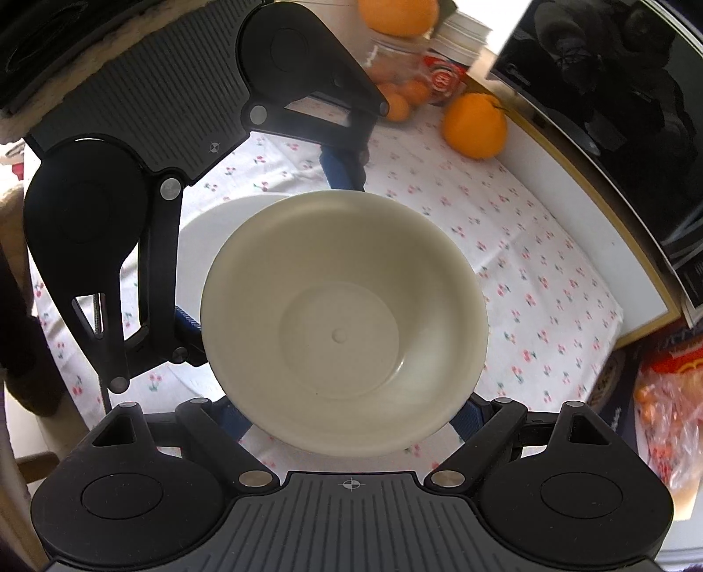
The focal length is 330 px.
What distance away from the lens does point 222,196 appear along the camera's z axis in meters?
0.301

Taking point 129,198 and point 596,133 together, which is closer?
point 129,198

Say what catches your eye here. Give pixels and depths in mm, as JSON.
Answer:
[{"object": "white plate", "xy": [198, 229], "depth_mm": 249}]

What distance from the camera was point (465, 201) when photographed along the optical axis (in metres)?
0.387

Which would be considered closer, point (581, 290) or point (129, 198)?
point (129, 198)

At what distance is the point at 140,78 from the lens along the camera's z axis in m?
0.064

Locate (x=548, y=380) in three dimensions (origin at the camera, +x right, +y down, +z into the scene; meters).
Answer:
(0.212, 0.083, 0.302)

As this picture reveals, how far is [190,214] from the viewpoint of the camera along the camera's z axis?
28.4 centimetres

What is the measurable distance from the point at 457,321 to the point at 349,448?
6.0 centimetres

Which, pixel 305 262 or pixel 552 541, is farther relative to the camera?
pixel 305 262

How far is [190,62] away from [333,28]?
39.0 centimetres

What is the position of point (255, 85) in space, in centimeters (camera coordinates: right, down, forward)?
(-3.4, -7.7, 9.3)

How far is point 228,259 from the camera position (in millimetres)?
115

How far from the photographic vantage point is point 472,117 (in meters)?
0.371

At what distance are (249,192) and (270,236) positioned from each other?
0.715 ft

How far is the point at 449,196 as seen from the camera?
15.04 inches

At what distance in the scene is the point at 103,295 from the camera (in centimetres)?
8.5

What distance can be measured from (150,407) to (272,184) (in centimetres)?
24.3
